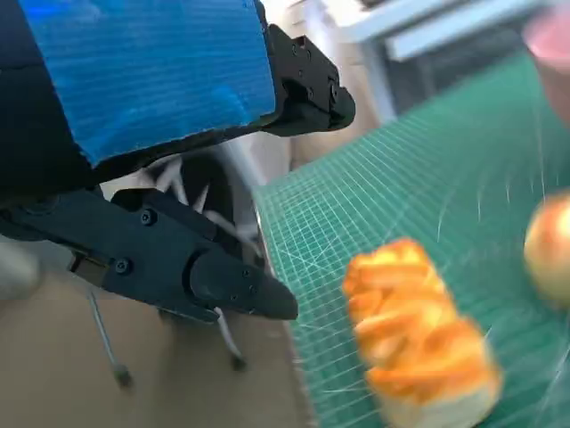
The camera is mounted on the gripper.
### Tell me the distance from the camera to the loaf at <419, 334>. (Unit: cm)
approximately 17.1 cm

### Is the separation between point <521, 349> and the camera under 10 cm? Return a boolean.
false

### How far from the loaf at <419, 334> is the bun at <551, 251>? (Unit: cm)
approximately 9.3 cm

### Are the camera and the bun at <551, 251> more than 45 cm apart? Return a boolean.
false

### Depth estimate for point <278, 212>, please. (Unit: cm)
approximately 41.7 cm

